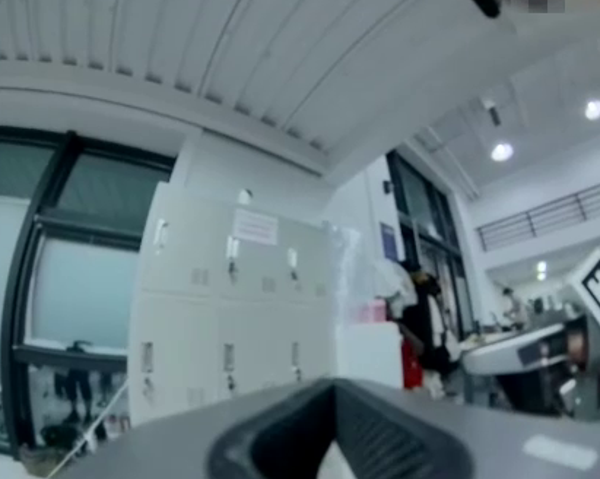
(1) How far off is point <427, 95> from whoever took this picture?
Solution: Roughly 120.0 centimetres.
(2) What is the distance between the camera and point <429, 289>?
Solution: About 173.3 centimetres.
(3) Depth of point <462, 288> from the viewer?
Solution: 401.2 centimetres from the camera.
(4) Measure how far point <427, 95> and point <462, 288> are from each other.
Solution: I'd say 443.5 centimetres.
